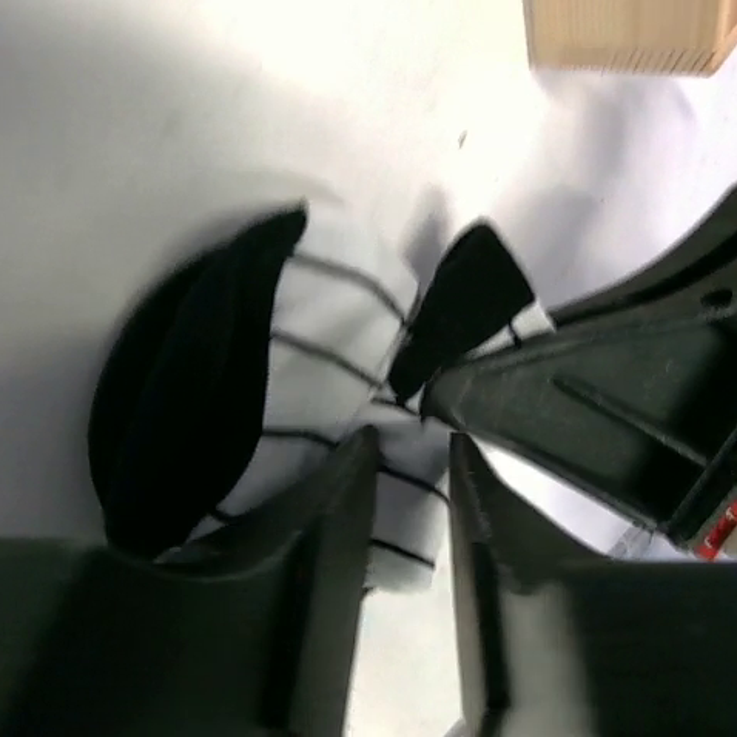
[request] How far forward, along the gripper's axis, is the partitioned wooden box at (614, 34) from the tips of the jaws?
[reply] 9.5 cm
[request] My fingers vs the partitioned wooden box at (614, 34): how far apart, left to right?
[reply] 5.4 cm to the right
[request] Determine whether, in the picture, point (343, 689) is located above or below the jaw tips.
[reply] below
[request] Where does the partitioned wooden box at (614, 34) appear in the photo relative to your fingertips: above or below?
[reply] above
